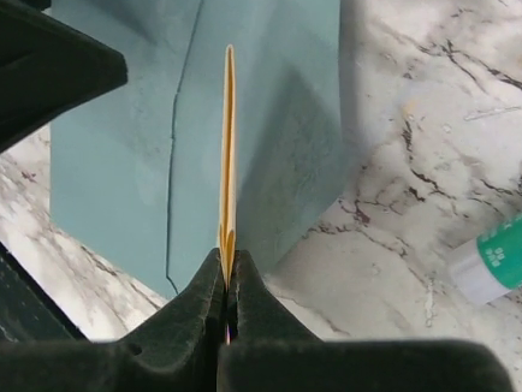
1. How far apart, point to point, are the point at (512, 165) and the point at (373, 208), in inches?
1.9 in
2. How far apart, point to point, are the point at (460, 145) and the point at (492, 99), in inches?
0.7 in
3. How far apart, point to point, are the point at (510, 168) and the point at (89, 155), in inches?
7.8 in
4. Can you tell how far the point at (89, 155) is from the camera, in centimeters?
25.1 cm
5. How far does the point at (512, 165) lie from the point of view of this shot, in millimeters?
149 mm
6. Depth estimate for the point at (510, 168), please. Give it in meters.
0.150 m
